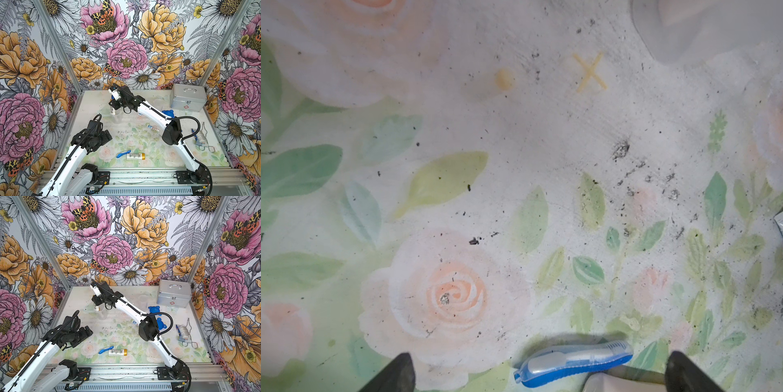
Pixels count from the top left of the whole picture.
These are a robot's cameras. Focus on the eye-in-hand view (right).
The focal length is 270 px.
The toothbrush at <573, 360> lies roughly 5.6 inches from the fingertips.
